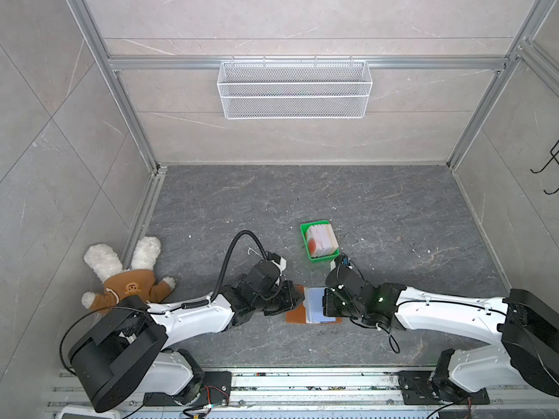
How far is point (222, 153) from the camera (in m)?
1.23
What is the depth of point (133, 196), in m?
1.16
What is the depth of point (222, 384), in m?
0.75
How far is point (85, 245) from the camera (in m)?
0.86
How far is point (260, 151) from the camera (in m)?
1.23
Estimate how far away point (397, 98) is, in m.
1.05
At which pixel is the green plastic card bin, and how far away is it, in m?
(304, 227), 1.001 m
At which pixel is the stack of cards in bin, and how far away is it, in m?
(321, 240), 0.962 m
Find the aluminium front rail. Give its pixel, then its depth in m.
(279, 389), 0.761 m
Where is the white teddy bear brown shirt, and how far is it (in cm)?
(118, 282), 84.7 cm
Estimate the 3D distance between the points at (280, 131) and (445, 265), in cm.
71.0
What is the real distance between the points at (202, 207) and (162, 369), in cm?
62.2
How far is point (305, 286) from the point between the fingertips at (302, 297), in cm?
5.9
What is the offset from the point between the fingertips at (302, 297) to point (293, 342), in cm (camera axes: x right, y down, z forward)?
-2.4, 10.9, -3.0
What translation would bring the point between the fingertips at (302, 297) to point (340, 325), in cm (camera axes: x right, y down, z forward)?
10.4, 7.5, -0.5
